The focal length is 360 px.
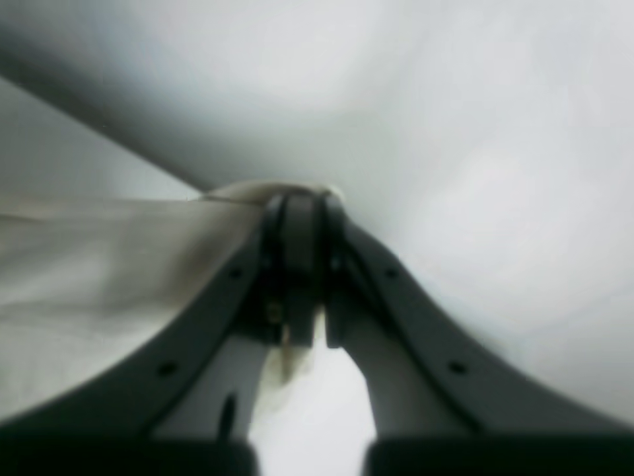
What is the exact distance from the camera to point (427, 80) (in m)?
0.452

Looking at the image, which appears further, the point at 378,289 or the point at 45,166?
the point at 45,166

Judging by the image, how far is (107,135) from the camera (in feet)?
2.259

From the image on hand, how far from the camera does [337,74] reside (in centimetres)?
49.0

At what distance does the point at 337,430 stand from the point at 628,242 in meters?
0.482

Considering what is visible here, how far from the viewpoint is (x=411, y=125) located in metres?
0.506

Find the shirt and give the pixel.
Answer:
(57,264)

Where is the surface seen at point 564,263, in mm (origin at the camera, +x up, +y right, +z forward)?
(-41, 393, 576)

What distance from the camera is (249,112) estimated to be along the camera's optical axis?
23.32 inches

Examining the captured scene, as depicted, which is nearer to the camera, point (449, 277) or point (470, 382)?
point (470, 382)

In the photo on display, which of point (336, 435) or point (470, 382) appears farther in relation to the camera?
point (336, 435)

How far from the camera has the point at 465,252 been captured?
642mm

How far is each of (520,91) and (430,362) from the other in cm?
46.1

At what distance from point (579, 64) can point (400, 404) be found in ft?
1.486

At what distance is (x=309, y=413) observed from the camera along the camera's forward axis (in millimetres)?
505

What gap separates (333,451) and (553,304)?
0.464 metres

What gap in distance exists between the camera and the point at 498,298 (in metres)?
0.692

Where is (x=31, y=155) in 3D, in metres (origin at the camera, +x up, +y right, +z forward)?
(0.126, -0.435, 0.544)
